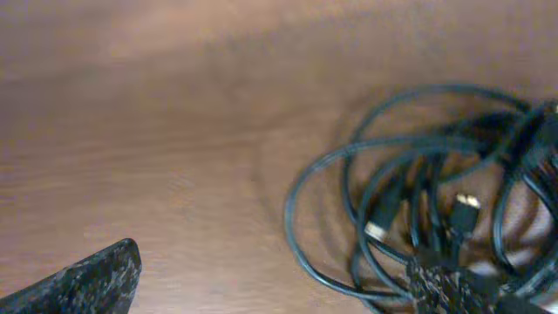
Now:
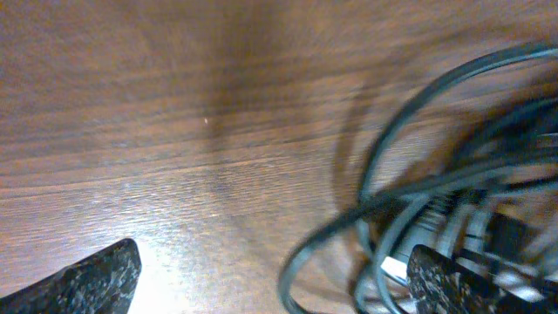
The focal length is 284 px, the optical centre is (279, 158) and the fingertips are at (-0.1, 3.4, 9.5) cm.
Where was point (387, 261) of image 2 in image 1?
[368, 225]
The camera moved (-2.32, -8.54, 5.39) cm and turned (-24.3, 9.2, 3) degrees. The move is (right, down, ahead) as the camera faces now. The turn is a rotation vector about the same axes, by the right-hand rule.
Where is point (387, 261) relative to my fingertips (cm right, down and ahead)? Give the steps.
Match in image 1: (368, 225)
Lens distortion: small
Corrected for the turn = (368, 225) rotated by (24.3, -9.2, -3) degrees = (319, 99)
Parallax in y = 99 - 261 = -162 px
Pixels from centre = 99 - 158 = -59 px
Depth = (focal length * move down - pixels from centre * move ahead) / parallax = (284 * (-8.54) - (-59) * 5.39) / (-162) = (-2425.36 - (-318.01)) / (-162) = -2107.35 / (-162) = 13.0 cm
Right of the camera = (x - centre x) * depth / focal length = (387 - 279) * 13.0 / 284 = 4.9 cm
Down from the camera = (y - centre y) * depth / focal length = (261 - 158) * 13.0 / 284 = 4.7 cm
Offset = (right, down, depth) - fingertips = (4.9, 4.7, 13.0) - (-0.1, 3.4, 9.5) = (5.0, 1.3, 3.5) cm
Would the fingertips close on that exact spot? no
